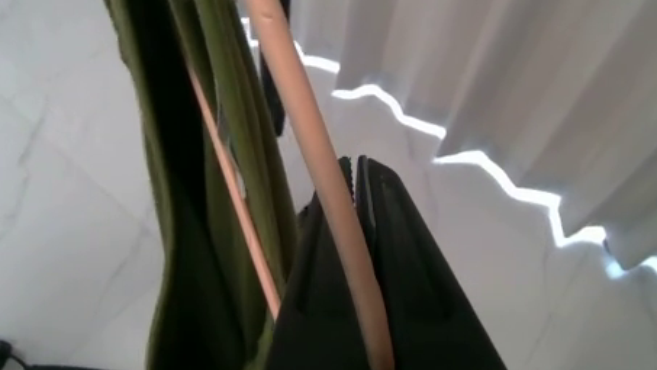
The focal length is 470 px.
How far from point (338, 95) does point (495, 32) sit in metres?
0.548

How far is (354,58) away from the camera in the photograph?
1460 mm

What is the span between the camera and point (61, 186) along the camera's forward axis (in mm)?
1240

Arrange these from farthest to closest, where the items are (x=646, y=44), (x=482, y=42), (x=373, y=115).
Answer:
(x=373, y=115) > (x=482, y=42) > (x=646, y=44)

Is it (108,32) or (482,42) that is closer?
(482,42)

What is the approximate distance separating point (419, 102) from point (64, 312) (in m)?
1.109

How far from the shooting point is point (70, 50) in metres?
1.535

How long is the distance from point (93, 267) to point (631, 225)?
1.347 metres

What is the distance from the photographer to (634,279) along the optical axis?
1.266 m

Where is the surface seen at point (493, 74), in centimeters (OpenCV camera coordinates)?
(42.6, -28.5, 121.9)

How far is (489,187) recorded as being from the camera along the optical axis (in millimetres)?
1391

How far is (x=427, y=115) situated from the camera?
1.460 metres

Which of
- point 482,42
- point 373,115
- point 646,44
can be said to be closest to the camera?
point 646,44

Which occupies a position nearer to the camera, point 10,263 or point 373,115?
point 10,263

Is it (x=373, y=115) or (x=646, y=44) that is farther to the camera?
(x=373, y=115)

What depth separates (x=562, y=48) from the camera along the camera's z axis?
107.0 cm

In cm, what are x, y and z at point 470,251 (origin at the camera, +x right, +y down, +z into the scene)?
(37.8, 17.8, 125.9)

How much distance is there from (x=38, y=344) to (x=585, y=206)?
1358 mm

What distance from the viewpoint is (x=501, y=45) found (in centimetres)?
115.6

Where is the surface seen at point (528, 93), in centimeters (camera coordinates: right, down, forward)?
(50.4, -23.1, 119.3)

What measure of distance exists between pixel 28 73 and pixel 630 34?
165.0 centimetres

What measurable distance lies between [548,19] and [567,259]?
0.635 meters

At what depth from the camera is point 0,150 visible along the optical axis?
1.281 m
